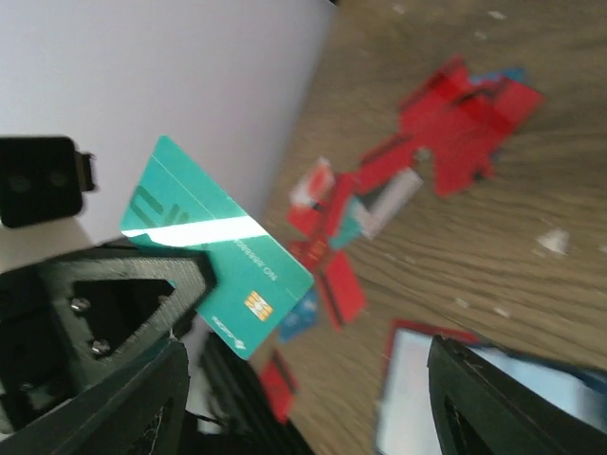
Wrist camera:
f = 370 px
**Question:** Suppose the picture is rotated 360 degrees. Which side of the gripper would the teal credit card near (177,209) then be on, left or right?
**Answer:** left

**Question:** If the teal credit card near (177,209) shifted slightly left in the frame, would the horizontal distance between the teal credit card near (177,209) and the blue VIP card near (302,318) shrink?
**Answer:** no

